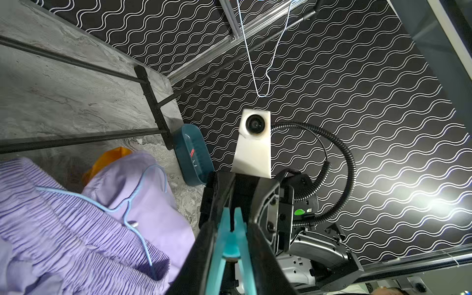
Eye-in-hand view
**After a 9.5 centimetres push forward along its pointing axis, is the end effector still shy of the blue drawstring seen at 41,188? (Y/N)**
N

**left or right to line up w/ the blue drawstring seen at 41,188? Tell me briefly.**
Relative to the end effector, the blue drawstring seen at 41,188 falls on the left.

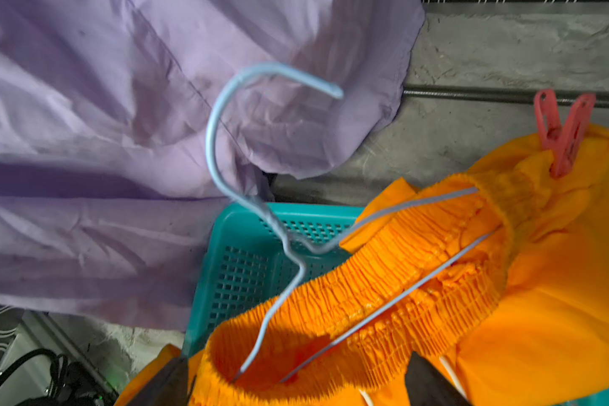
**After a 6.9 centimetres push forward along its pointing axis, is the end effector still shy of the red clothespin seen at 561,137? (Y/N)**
Y

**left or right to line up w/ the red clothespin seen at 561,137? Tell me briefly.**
Relative to the end effector, the red clothespin seen at 561,137 falls on the right.

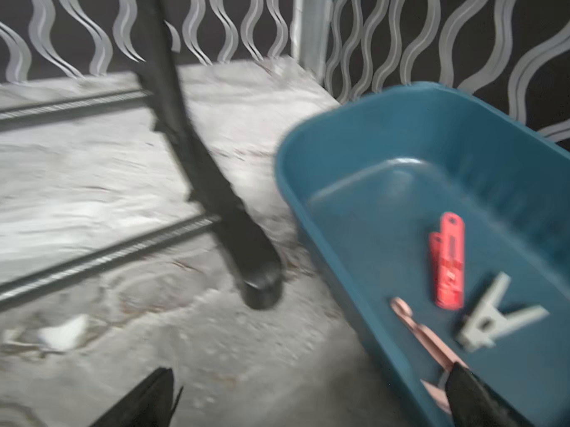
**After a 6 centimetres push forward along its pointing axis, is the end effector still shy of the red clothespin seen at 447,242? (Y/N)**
Y

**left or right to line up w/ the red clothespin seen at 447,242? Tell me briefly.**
Relative to the end effector, the red clothespin seen at 447,242 falls on the right.

